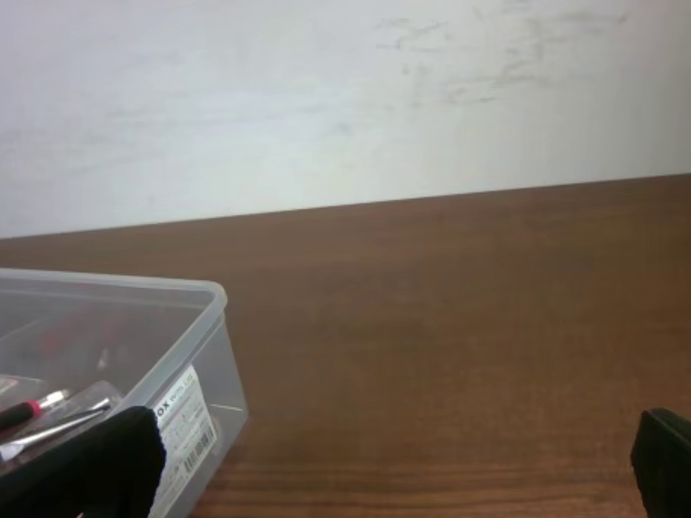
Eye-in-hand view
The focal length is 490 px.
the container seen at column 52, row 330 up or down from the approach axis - down
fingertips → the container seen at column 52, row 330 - 36 cm
